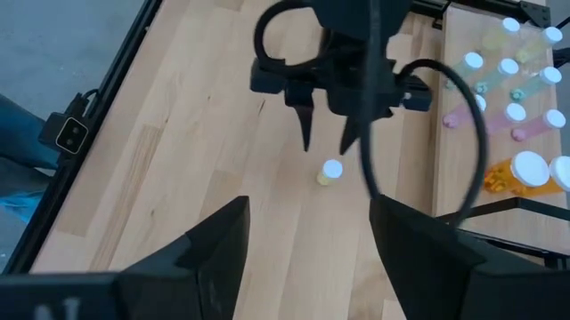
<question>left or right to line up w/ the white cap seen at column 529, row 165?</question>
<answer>right</answer>
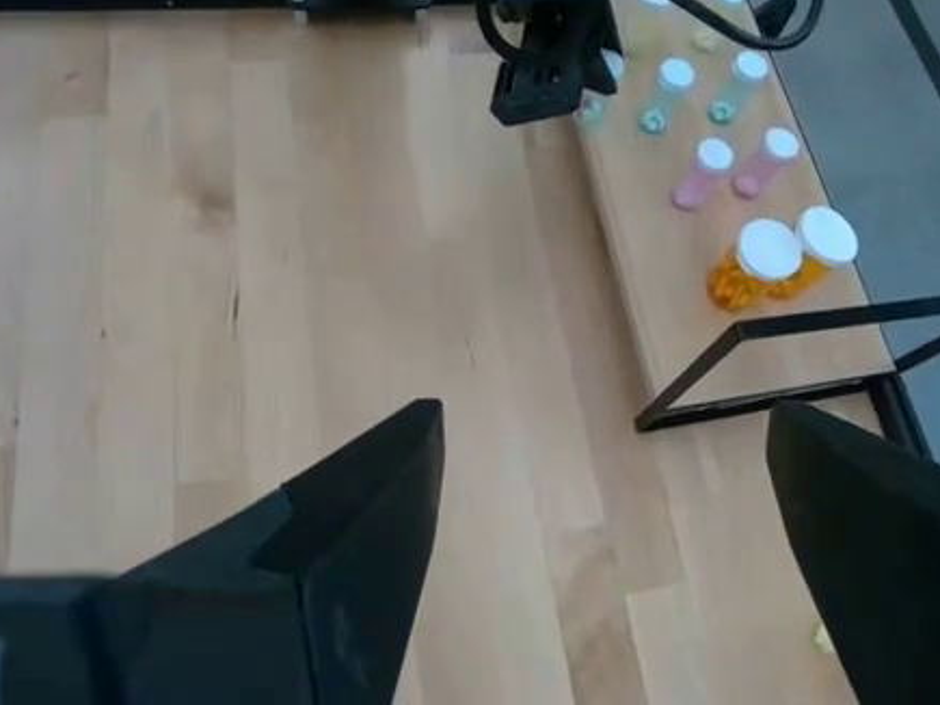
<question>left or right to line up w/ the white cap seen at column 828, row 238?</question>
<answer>right</answer>
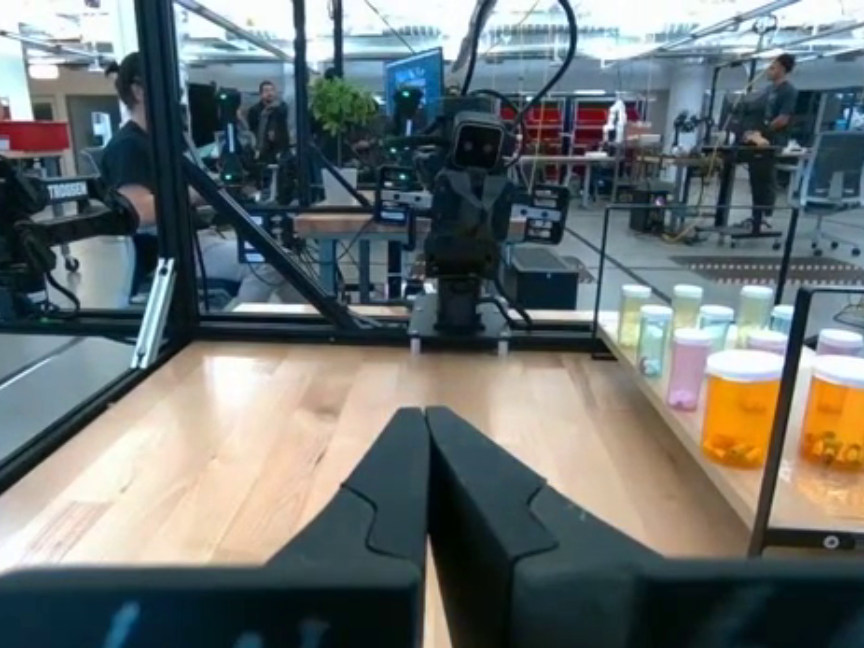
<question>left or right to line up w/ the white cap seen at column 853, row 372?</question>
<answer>right</answer>
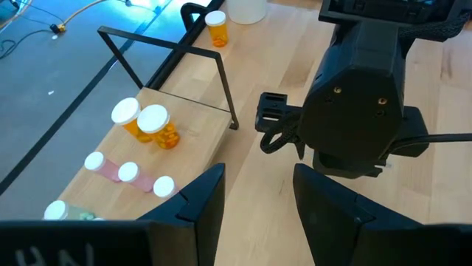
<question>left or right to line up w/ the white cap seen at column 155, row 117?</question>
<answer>left</answer>
